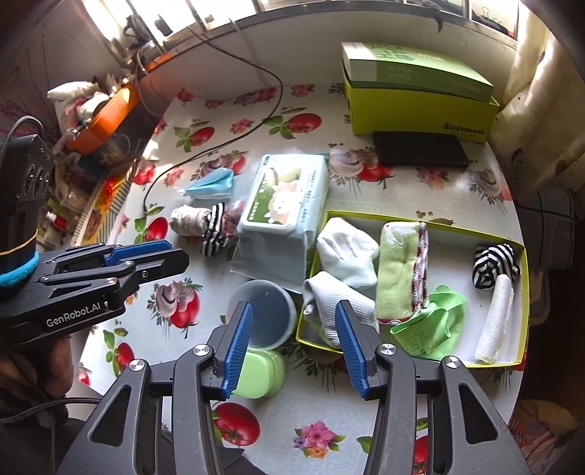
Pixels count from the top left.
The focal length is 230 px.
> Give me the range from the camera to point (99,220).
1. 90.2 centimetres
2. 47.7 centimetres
2
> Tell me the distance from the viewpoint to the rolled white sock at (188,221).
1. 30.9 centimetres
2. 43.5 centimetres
1
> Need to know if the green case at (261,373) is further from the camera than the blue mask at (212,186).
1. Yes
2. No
2
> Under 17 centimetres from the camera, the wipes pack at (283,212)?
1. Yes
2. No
2
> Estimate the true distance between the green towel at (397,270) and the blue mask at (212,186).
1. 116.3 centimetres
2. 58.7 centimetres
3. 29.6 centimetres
3
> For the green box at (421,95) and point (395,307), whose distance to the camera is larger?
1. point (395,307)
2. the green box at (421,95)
2
